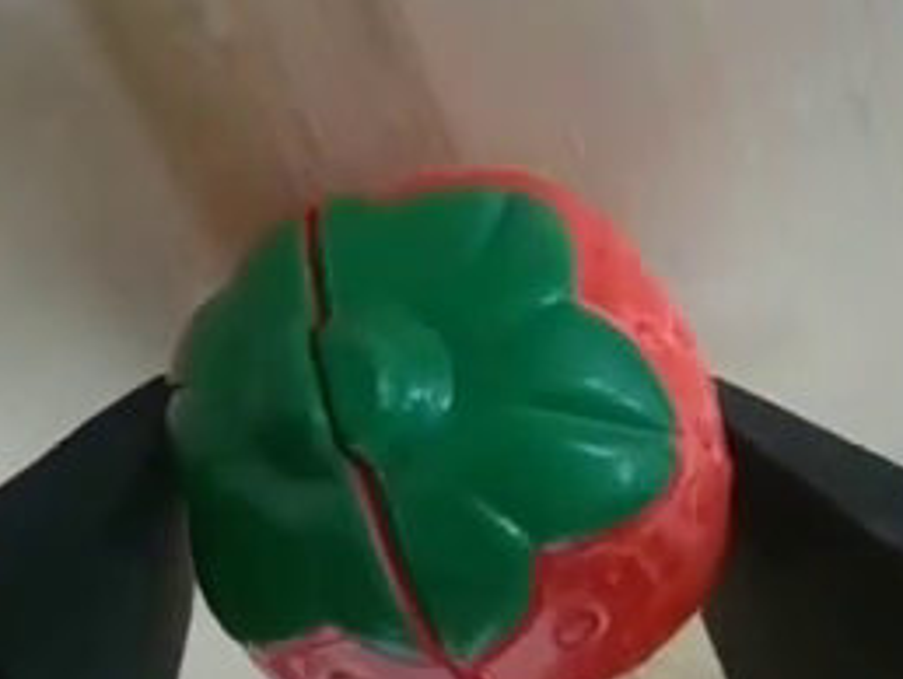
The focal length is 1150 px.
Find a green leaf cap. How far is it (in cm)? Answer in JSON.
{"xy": [432, 463], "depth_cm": 7.9}
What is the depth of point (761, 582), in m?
0.088
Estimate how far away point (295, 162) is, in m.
0.106
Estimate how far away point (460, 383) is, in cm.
8.1
